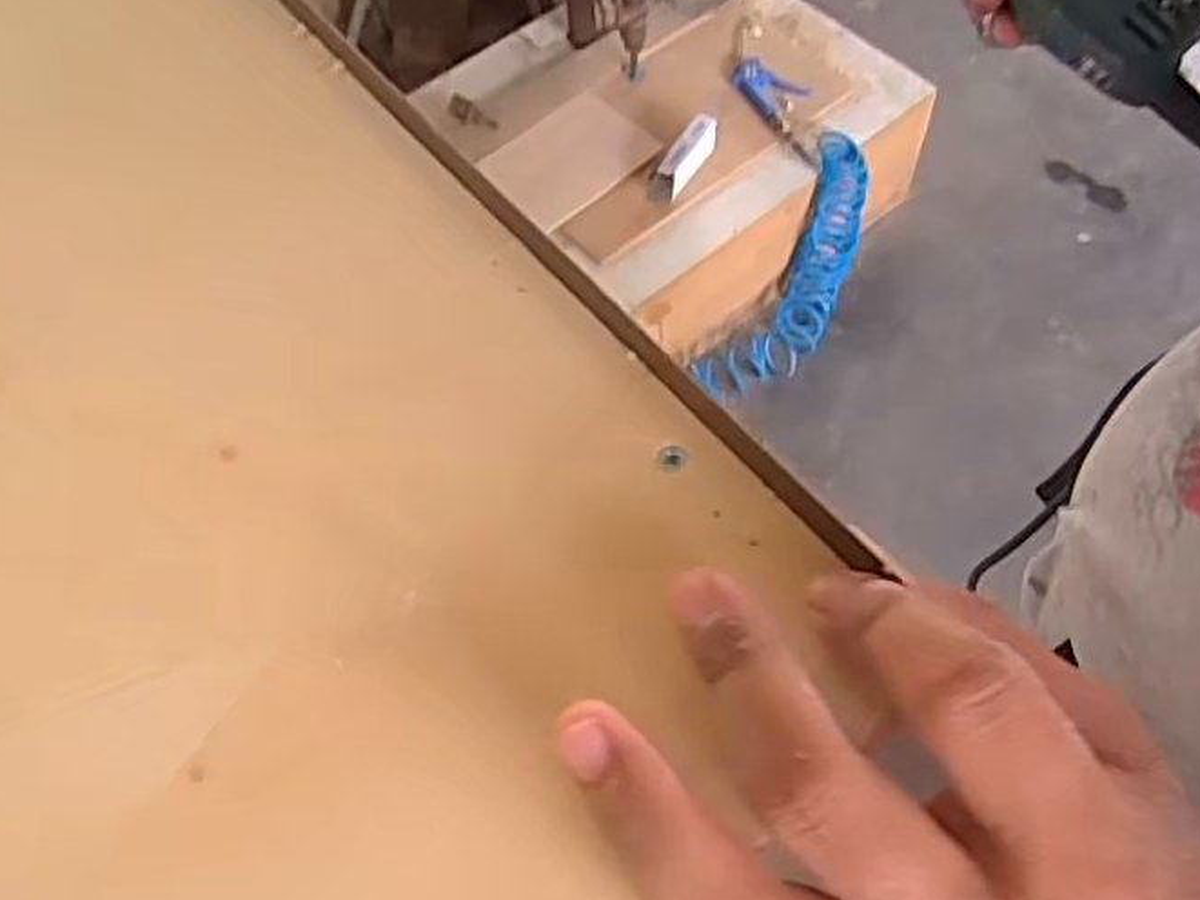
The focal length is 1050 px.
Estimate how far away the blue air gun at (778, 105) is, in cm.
160.5
